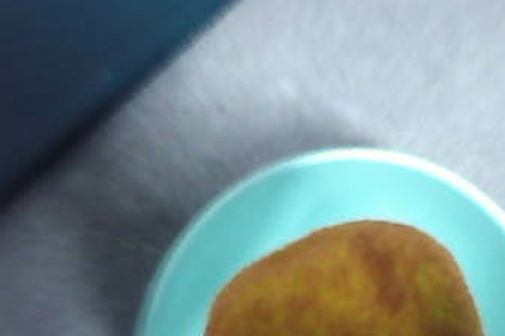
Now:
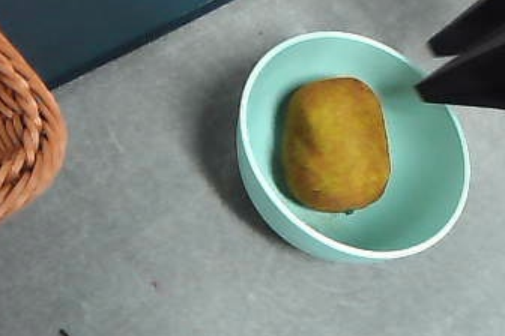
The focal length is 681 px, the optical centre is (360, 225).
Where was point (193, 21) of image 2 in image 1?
[110, 118]
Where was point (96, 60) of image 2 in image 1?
out of view
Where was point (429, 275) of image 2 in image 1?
out of view
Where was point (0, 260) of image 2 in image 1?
out of view
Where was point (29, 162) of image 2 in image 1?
out of view
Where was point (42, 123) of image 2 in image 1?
out of view
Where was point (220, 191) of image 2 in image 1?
out of view
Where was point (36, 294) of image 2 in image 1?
out of view
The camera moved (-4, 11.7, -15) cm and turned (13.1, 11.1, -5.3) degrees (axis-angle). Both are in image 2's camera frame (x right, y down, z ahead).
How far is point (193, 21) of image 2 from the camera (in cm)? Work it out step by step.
Match in image 1: (110, 118)
Lens distortion: small
With the camera's turn undone = (110, 118) rotated by (-13.1, -11.1, 5.3) degrees = (-44, 241)
Parallax in x = -44 − 193 = -237 px
Pixels from centre = -44 − 360 = -404 px
Depth = (focal length × move right − pixels from centre × move ahead) / parallax = (681 × (-4) − (-404) × (-15)) / (-237) = (-2724 − 6060) / (-237) = -8784 / (-237) = 37.1 cm
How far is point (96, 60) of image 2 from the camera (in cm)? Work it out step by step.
Match in image 1: out of view, so can't triangulate
Depth by eye ≈ 33.7 cm
